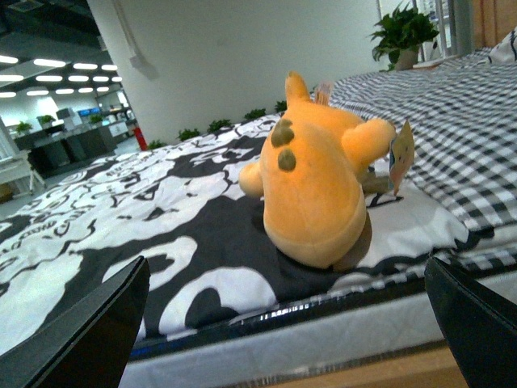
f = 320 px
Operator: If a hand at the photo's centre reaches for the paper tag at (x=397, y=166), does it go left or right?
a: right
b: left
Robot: a
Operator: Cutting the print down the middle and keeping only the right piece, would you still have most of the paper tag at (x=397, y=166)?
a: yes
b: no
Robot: a
